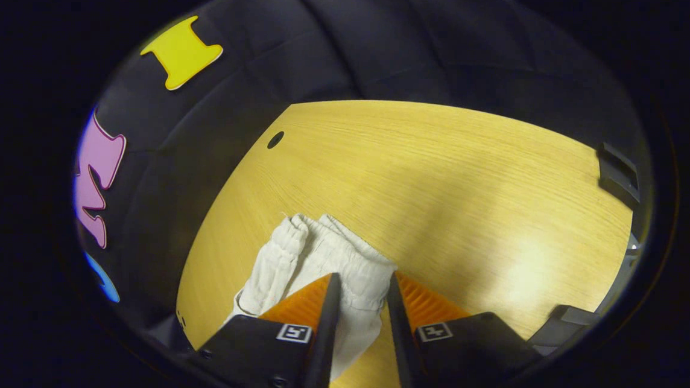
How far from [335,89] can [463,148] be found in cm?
51.5

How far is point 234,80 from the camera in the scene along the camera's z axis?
0.377 m

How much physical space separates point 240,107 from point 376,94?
0.397m

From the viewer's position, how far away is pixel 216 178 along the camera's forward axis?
0.495 meters

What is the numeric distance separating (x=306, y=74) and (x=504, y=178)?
606mm

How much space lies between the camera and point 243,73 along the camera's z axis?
38.2cm

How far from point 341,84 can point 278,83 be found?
0.201 meters

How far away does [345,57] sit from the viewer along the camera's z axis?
431 millimetres

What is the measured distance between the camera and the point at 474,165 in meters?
0.150

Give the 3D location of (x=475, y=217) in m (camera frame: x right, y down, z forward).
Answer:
(0.105, 0.022, 0.129)

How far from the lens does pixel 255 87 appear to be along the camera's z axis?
0.441 meters

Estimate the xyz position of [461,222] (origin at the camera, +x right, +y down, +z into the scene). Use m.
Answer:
(0.094, 0.026, 0.134)

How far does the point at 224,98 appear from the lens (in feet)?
1.284

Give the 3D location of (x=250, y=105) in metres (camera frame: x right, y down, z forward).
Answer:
(-0.286, -0.291, 0.466)

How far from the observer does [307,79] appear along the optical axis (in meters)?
0.503

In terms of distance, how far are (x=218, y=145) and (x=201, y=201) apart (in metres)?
0.201

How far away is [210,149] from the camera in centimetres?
44.0

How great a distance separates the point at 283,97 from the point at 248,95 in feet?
0.409
